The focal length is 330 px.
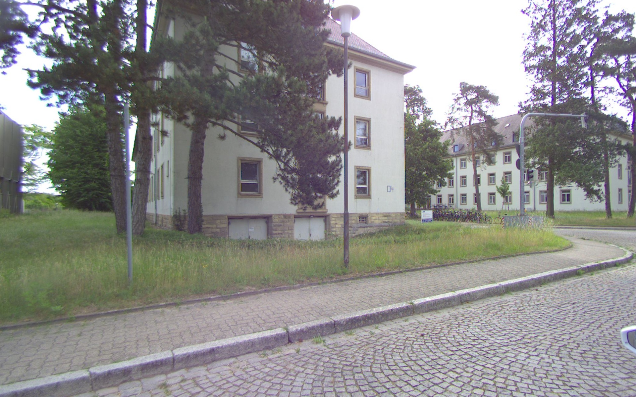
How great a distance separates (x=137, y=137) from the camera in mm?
11757

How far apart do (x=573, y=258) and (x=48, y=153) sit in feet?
182

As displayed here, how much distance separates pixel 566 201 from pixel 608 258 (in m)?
51.2

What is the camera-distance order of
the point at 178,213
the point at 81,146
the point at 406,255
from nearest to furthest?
the point at 406,255 < the point at 178,213 < the point at 81,146

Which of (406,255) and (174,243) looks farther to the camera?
(174,243)

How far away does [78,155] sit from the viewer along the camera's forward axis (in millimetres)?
40549

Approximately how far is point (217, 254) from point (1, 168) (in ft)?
118

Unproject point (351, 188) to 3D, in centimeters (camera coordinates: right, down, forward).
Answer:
(219, -83, 2305)

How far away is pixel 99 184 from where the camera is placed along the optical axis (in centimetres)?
4241

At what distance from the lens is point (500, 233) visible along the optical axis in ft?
37.8

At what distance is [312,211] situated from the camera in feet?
70.6

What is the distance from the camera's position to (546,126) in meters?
28.9

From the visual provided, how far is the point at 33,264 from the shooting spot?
595cm

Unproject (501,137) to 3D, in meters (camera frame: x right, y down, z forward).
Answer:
(33.75, -11.38, 60.95)

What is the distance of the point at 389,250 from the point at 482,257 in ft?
8.44

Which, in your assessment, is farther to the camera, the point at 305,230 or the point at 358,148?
the point at 358,148

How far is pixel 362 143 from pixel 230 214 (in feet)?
35.3

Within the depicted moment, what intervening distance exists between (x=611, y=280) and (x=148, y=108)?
11.1m

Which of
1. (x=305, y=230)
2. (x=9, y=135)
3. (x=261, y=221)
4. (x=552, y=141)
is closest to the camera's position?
(x=261, y=221)

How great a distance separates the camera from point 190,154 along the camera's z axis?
13.7m

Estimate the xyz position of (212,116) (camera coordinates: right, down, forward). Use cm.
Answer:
(-291, -218, 874)

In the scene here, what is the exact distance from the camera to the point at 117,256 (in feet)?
21.2

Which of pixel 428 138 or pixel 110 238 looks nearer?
pixel 110 238
